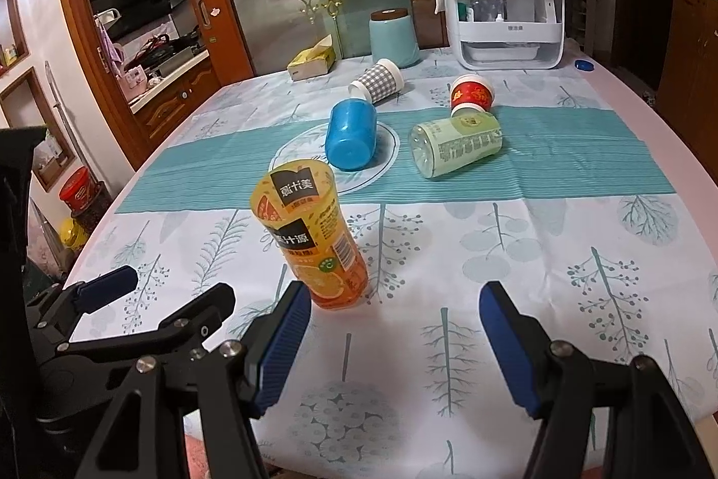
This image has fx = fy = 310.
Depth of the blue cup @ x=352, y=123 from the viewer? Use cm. Close to 40.3 cm.
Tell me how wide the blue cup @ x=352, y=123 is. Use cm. Somewhere near 6.6 cm.
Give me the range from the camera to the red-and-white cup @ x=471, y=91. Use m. Roughly 0.421 m from the viewpoint.
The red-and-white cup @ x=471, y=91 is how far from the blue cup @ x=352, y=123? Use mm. Best guess: 176 mm.
